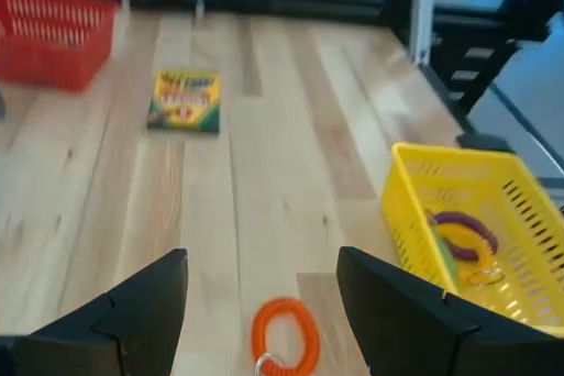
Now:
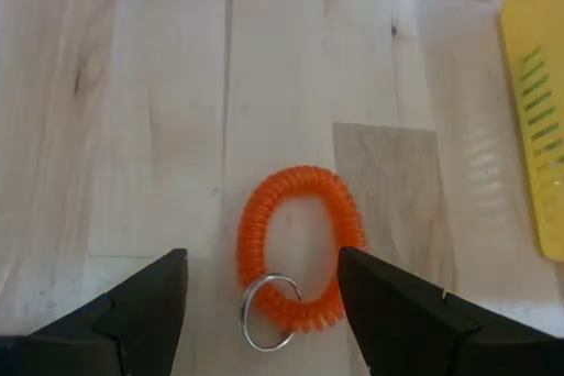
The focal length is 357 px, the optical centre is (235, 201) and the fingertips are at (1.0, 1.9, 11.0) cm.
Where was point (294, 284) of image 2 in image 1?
[282, 358]
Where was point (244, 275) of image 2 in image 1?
[255, 357]
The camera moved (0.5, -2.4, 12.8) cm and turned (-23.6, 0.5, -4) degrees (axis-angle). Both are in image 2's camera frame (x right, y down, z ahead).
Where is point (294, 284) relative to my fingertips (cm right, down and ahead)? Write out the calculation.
In image 1: (282, 358)
Lens distortion: small
Corrected for the turn = (282, 358) rotated by (23.6, -0.5, 4) degrees = (270, 204)
Shift in y = 204 - 284 = -80 px
Pixels from centre = 204 - 201 = 3 px
Depth = (focal length × move down - pixels from centre × move ahead) / shift = (357 × (-2.4) - 3 × 12.8) / (-80) = (-856.8 - 38.4) / (-80) = -895.2 / (-80) = 11.2 cm
Right of the camera = (x - centre x) × depth / focal length = (294 - 235) × 11.2 / 357 = 1.9 cm
Down from the camera = (y - centre y) × depth / focal length = (284 - 201) × 11.2 / 357 = 2.6 cm
Offset = (right, down, depth) - fingertips = (1.9, 2.6, 11.2) - (1.0, 1.9, 11.0) = (0.9, 0.7, 0.2) cm
Between the fingers? yes
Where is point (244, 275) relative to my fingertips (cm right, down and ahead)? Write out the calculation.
In image 1: (255, 357)
Lens distortion: small
Corrected for the turn = (255, 357) rotated by (23.6, -0.5, 4) degrees = (245, 202)
Shift in y = 202 - 275 = -73 px
Pixels from centre = 202 - 201 = 1 px
Depth = (focal length × move down - pixels from centre × move ahead) / shift = (357 × (-2.4) - 1 × 12.8) / (-73) = (-856.8 - 12.8) / (-73) = -869.6 / (-73) = 11.9 cm
Right of the camera = (x - centre x) × depth / focal length = (244 - 235) × 11.9 / 357 = 0.3 cm
Down from the camera = (y - centre y) × depth / focal length = (275 - 201) × 11.9 / 357 = 2.5 cm
Offset = (right, down, depth) - fingertips = (0.3, 2.5, 11.9) - (1.0, 1.9, 11.0) = (-0.7, 0.6, 0.9) cm
Between the fingers? maybe
